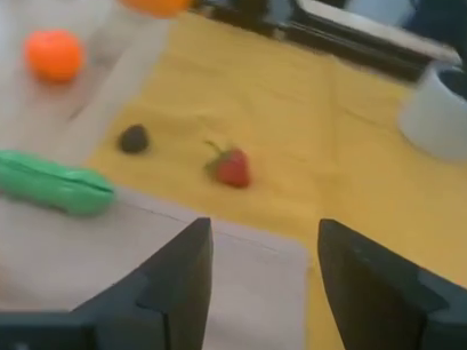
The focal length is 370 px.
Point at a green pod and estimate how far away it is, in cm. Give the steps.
Location: (72, 190)
Endpoints: (37, 203), (48, 161)
Apparent size = sqrt((48 - 37)**2 + (203 - 161)**2) = 43 px
Physical size ~ 3.0 cm
Distance = focal length * physical size / apparent size = 370 * 3.0 / 43 = 25.8 cm
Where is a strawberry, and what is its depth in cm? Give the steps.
Location: (227, 168)
Endpoints: (224, 183), (231, 147)
Apparent size = sqrt((231 - 224)**2 + (183 - 147)**2) = 37 px
Physical size ~ 3.1 cm
Distance = focal length * physical size / apparent size = 370 * 3.1 / 37 = 31.0 cm
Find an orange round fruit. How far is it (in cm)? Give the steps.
Location: (55, 52)
Endpoints: (54, 30), (54, 81)
Apparent size = 81 - 30 = 51 px
Physical size ~ 4.8 cm
Distance = focal length * physical size / apparent size = 370 * 4.8 / 51 = 34.8 cm
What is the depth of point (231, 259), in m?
0.277
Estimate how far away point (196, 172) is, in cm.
32.6
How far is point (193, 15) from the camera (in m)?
0.518
